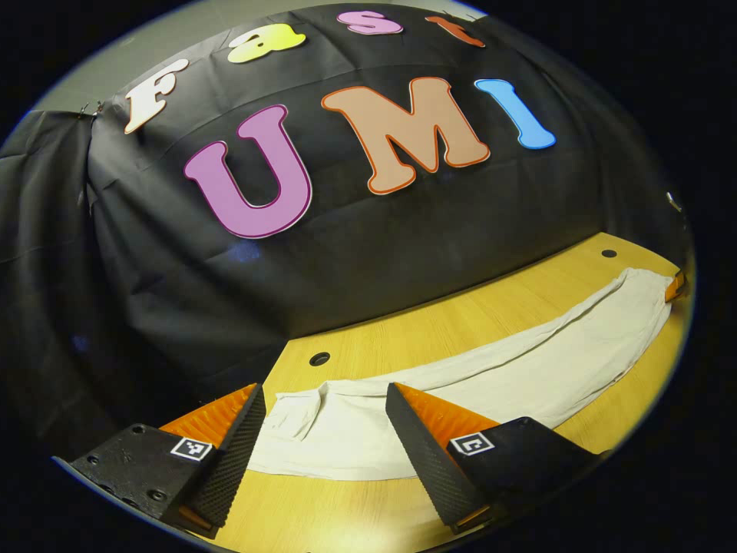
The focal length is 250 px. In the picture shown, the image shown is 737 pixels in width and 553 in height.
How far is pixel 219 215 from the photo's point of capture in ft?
1.512

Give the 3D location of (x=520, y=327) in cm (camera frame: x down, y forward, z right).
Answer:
(10.5, 39.6, 29.7)

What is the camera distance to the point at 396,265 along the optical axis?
1.830 ft

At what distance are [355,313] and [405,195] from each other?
340 mm

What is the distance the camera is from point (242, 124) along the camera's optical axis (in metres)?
0.388

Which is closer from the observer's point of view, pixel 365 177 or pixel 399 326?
pixel 365 177

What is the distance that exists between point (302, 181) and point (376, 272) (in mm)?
280

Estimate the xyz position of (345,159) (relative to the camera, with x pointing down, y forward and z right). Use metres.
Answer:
(-0.274, 0.452, -0.039)

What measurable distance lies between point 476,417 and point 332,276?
0.488 metres

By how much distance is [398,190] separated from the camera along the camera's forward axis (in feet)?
1.601

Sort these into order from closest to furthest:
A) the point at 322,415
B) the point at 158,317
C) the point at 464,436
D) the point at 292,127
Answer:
the point at 464,436
the point at 322,415
the point at 292,127
the point at 158,317

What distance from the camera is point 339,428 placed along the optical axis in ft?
0.968

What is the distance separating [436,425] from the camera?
0.092 meters

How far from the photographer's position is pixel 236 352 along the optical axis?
586 millimetres

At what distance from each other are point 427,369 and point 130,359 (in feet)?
2.645

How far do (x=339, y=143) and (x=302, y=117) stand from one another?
0.108 meters

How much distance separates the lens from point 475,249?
0.553m

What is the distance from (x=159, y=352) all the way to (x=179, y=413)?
0.857 feet

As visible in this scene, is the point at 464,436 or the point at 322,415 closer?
the point at 464,436

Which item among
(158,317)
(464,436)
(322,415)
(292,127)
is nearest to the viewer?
(464,436)

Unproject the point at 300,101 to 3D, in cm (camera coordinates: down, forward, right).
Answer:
(-43.4, 39.0, -12.4)

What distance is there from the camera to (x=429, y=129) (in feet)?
1.439

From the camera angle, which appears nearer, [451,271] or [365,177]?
[365,177]
